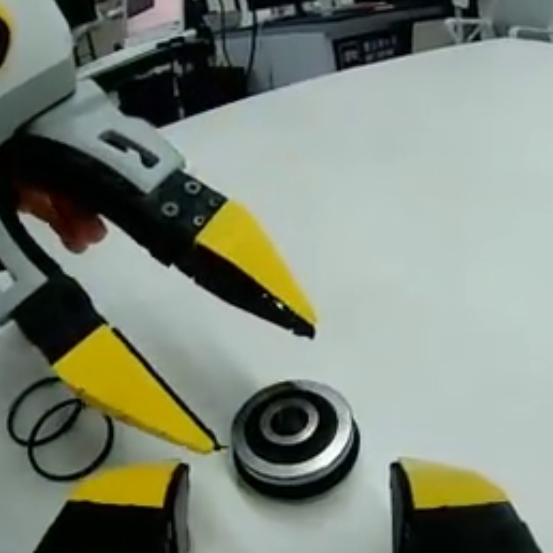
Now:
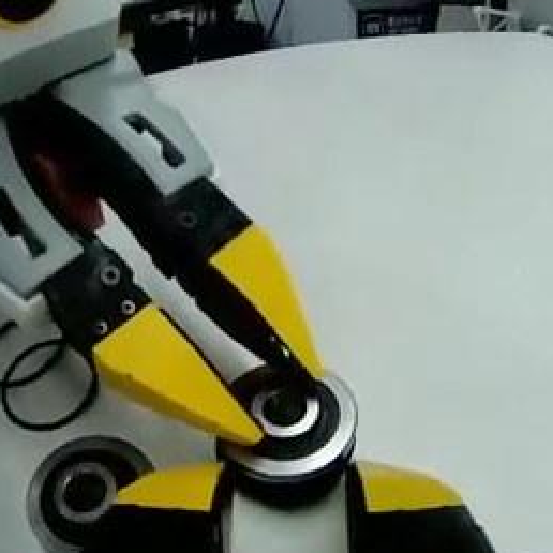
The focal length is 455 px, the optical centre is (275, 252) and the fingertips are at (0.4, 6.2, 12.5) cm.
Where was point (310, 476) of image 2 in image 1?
[313, 478]
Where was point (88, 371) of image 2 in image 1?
[102, 420]
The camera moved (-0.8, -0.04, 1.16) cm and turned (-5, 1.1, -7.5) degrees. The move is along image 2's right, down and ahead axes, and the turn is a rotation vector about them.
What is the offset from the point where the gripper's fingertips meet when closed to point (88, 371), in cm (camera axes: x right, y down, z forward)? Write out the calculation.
Match in image 1: (102, 420)
Lens distortion: too large to triangulate
Depth by eye ≈ 16.5 cm
Right of the camera ≈ -7.4 cm
Down from the camera ≈ 4.7 cm
From the fingertips = (right, down, depth) − fingertips = (-7.4, 4.7, 16.5) − (0.4, 6.2, 12.5) = (-7.8, -1.5, 4.0) cm
Is that point where the fingertips would close? no
